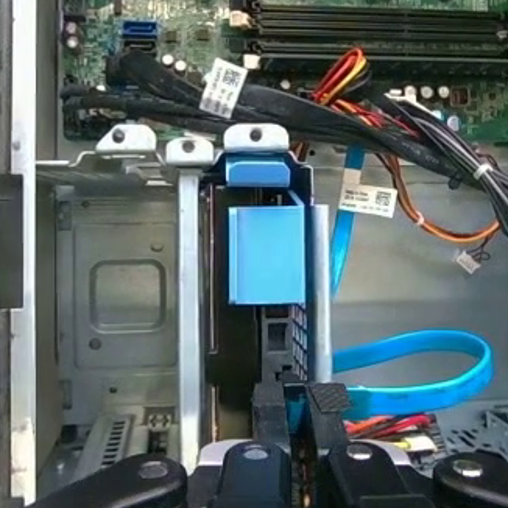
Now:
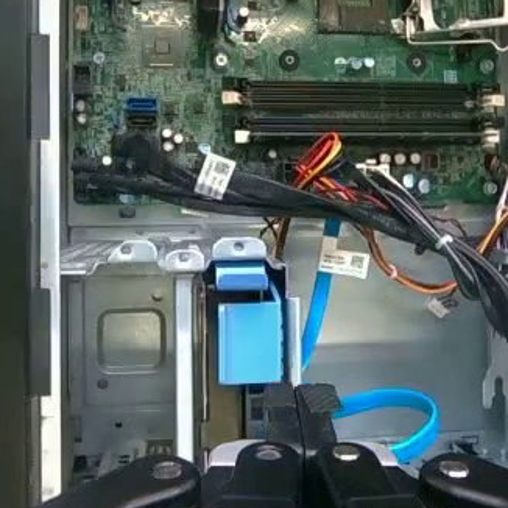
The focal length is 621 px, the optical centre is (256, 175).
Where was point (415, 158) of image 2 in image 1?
[443, 91]
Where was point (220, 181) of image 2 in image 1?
[229, 94]
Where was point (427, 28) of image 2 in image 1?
out of view
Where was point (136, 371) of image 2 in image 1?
[132, 330]
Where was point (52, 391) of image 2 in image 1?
[24, 303]
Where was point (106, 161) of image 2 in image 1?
[100, 88]
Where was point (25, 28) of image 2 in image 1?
out of view
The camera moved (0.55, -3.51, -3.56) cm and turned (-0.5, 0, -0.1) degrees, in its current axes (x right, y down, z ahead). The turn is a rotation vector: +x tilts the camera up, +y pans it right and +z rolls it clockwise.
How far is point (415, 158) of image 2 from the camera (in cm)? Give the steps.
Same point in image 1: (443, 91)
Lens distortion: small
With the camera's turn undone = (443, 91) rotated by (0.5, 0, 0.1) degrees = (443, 86)
Parallax in y = 86 - 158 = -72 px
Pixels from centre = 86 - 175 = -89 px
Depth = (focal length × move down - pixels from centre × move ahead) / parallax = (621 × (-3.51) - (-89) × (-3.56)) / (-72) = (-2179.71 - 316.84) / (-72) = -2496.55 / (-72) = 34.7 cm
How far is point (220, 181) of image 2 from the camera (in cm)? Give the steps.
Same point in image 1: (229, 94)
Lens distortion: small
With the camera's turn undone = (229, 94) rotated by (0.5, 0, 0.1) degrees = (229, 88)
Parallax in y = 88 - 181 = -93 px
Pixels from centre = 88 - 175 = -87 px
Depth = (focal length × move down - pixels from centre × move ahead) / parallax = (621 × (-3.51) - (-87) × (-3.56)) / (-93) = (-2179.71 - 309.72) / (-93) = -2489.43 / (-93) = 26.8 cm
